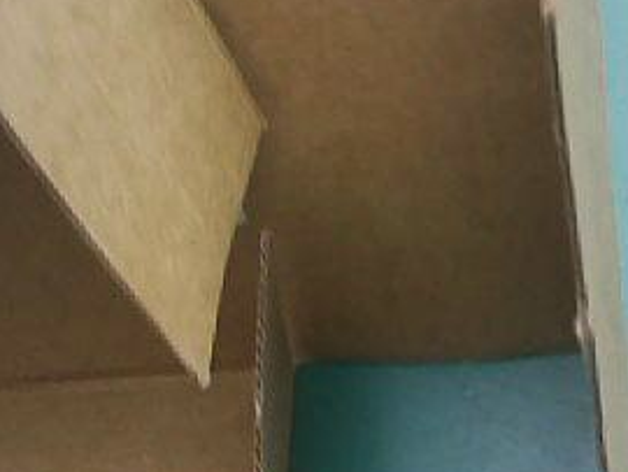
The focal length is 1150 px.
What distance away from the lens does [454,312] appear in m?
0.335

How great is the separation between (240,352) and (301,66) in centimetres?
12.6

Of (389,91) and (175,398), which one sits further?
(175,398)

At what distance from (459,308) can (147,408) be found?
0.348ft

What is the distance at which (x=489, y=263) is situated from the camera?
1.026 ft

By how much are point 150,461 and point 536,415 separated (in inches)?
4.71

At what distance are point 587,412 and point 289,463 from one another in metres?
0.092

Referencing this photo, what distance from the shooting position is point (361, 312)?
34.0 centimetres

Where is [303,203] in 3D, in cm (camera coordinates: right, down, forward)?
(-0.3, -0.8, 29.8)

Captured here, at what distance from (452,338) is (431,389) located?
0.062 ft

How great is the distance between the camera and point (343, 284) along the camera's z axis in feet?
1.078

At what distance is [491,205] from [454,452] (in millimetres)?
88

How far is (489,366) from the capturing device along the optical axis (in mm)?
352

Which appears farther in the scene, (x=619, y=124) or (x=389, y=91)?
(x=619, y=124)

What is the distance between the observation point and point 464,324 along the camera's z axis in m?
0.339

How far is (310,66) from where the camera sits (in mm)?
256

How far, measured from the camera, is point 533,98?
25.7cm

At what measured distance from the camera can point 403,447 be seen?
346 millimetres

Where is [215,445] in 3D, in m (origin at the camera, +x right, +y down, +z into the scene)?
(-0.030, 0.065, 0.354)

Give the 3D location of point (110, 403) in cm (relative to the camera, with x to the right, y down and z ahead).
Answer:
(-6.5, 5.4, 37.0)
